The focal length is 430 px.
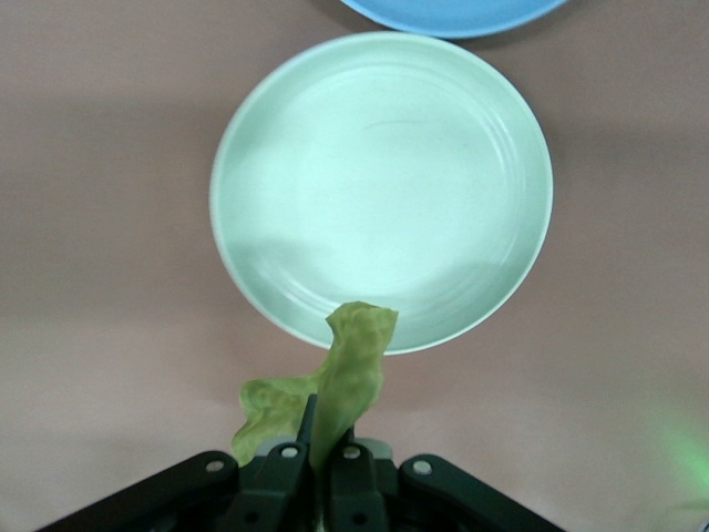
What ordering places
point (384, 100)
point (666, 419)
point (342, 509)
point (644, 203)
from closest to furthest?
point (342, 509) < point (384, 100) < point (644, 203) < point (666, 419)

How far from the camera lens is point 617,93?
0.815ft

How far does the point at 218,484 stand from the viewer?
4.14 inches

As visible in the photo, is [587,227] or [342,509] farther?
[587,227]

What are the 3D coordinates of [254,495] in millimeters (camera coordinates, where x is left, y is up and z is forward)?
(22, -49, 92)

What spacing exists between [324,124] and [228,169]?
6.0 cm

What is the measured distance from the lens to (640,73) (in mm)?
244

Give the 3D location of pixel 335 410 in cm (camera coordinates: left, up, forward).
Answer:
(0.7, -4.4, 13.4)

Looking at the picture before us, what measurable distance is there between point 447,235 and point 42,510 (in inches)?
17.68

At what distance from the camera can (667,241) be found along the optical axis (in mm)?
290

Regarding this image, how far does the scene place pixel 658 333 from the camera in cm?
32.2

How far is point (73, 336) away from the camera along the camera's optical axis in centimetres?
31.0

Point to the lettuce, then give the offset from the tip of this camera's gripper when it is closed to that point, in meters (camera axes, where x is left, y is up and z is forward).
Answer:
[352, 359], offset (-0.009, 0.033, -0.021)

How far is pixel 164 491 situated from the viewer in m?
0.100

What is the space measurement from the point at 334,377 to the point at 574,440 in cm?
32.0

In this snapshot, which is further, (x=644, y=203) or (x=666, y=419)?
(x=666, y=419)

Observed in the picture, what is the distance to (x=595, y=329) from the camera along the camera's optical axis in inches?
12.60

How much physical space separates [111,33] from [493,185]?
0.228 metres
